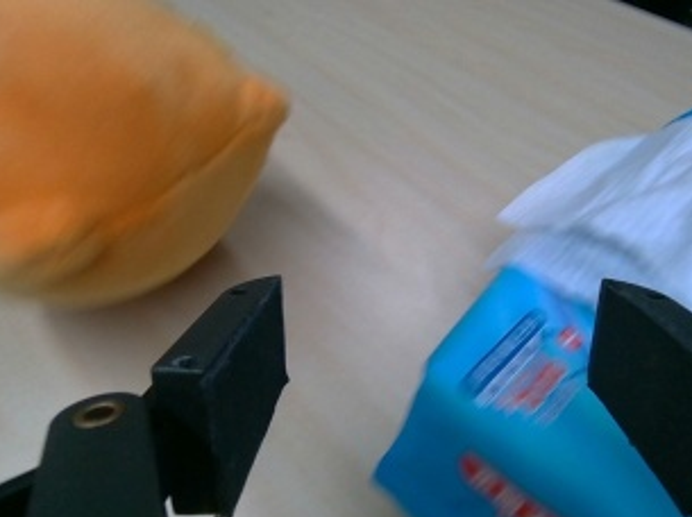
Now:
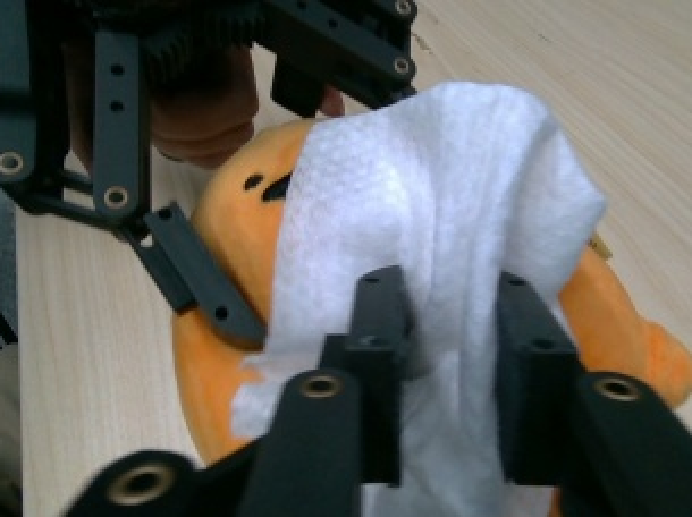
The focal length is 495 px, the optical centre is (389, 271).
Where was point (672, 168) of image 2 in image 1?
[364, 93]
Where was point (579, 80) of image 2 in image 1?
[297, 40]
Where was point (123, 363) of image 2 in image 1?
out of view
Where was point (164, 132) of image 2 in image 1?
out of view
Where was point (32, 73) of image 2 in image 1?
out of view
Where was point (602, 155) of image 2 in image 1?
[309, 91]
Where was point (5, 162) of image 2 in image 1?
moved
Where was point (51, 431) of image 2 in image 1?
out of view
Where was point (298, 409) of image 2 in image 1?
on the gripper
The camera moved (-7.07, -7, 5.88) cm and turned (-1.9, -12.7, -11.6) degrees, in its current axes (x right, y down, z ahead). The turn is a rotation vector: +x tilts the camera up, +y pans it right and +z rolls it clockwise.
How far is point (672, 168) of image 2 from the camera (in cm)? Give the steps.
In image 1: (364, 93)
Lens distortion: small
Corrected for the turn = (364, 93) rotated by (1.9, 12.7, 11.6) degrees = (514, 80)
Shift in x = 514 − 672 = -158 px
Pixels from centre = 514 − 389 = 125 px
Depth = (focal length × move right − pixels from centre × move ahead) / shift = (495 × (-7.07) − 125 × 5.88) / (-158) = (-3499.65 − 735) / (-158) = -4234.65 / (-158) = 26.8 cm
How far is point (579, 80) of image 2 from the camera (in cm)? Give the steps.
In image 1: (297, 40)
Lens distortion: small
Corrected for the turn = (297, 40) rotated by (1.9, 12.7, 11.6) degrees = (457, 18)
Shift in x = 457 − 579 = -122 px
Pixels from centre = 457 − 389 = 68 px
Depth = (focal length × move right − pixels from centre × move ahead) / shift = (495 × (-7.07) − 68 × 5.88) / (-122) = (-3499.65 − 399.84) / (-122) = -3899.49 / (-122) = 32.0 cm
